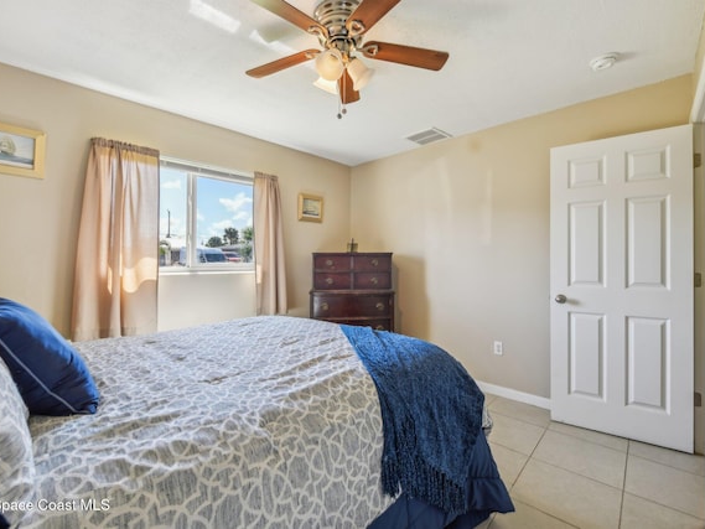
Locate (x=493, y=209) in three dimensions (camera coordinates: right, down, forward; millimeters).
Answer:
(1278, -498, 3082)

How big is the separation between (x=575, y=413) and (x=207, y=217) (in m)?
3.39

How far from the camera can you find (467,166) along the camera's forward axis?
3.24 meters

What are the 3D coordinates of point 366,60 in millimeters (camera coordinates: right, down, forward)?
(78, -1265, 2053)

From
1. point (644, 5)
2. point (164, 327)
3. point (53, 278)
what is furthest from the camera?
point (164, 327)

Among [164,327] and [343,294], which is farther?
[343,294]

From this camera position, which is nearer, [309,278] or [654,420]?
[654,420]

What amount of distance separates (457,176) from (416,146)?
1.88ft

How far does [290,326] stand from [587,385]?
218 centimetres

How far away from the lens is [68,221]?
7.24 ft

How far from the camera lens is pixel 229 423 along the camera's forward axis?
874mm

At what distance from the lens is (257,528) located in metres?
0.76

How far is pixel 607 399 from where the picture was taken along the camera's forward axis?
2391 millimetres

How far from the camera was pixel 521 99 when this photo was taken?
2569 millimetres

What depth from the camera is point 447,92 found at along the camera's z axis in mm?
2436

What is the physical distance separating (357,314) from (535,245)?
170 cm

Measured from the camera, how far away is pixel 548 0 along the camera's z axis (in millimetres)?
1593

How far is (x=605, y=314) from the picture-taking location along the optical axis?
2.41 m

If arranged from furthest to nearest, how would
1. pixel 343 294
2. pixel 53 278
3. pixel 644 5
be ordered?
pixel 343 294
pixel 53 278
pixel 644 5

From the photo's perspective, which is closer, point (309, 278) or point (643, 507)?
point (643, 507)

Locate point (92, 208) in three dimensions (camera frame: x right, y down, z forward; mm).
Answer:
(-1822, -389, 2229)

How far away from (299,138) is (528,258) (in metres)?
2.39

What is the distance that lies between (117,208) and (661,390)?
391 centimetres
